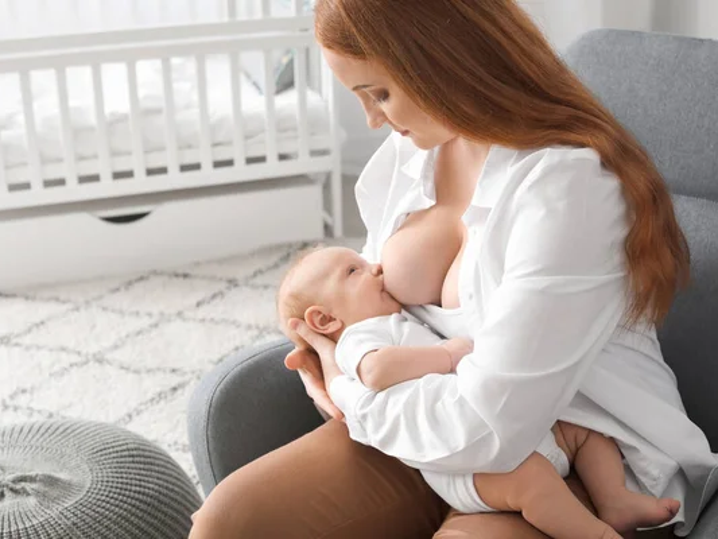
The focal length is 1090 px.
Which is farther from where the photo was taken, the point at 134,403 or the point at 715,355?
the point at 134,403

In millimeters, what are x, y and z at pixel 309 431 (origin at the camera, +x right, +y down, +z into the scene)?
(-73, 239, 1610)

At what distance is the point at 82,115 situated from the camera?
3170 millimetres

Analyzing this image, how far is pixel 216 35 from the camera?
320 cm

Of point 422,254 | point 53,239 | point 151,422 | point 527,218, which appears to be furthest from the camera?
point 53,239

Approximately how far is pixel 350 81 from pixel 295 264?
34cm

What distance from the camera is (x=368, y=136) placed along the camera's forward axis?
414cm

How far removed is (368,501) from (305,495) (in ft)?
0.27

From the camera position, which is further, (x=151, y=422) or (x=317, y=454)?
(x=151, y=422)

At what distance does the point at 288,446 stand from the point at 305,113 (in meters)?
1.98

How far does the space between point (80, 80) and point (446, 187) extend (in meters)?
2.35

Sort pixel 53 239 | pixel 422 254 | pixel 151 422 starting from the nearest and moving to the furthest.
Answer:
pixel 422 254 < pixel 151 422 < pixel 53 239

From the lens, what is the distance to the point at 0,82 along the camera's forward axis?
3602 mm

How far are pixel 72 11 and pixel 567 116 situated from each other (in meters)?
2.87

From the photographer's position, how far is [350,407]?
53.9 inches

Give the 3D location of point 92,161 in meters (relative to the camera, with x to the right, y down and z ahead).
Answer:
(-0.78, -0.32, 3.19)

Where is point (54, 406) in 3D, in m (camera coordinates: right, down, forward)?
(-0.72, 0.32, 2.59)

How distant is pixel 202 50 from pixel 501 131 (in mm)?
2013

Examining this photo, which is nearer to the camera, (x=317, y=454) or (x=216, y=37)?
(x=317, y=454)

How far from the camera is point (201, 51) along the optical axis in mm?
3144

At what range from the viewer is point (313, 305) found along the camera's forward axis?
1.50m

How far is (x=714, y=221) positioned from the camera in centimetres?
146

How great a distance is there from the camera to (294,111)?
3338mm
